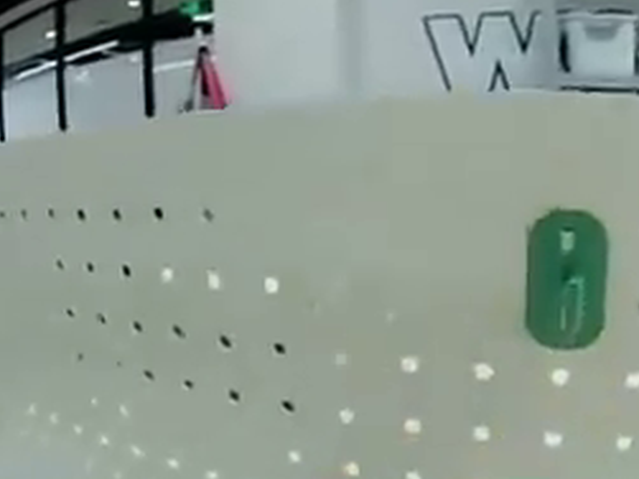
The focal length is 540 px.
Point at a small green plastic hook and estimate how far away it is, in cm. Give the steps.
Pixel: (566, 278)
Edge pixels: (525, 278), (607, 278)
Span in the image = 607 - 525 = 82 px
True span: about 2.6 cm
Distance from the camera = focal length * true span / span in the image = 540 * 2.6 / 82 = 17.1 cm
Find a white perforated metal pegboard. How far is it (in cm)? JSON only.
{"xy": [337, 386], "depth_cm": 19.8}
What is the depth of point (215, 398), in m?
0.220
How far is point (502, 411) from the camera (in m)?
0.180
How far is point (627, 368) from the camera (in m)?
0.163
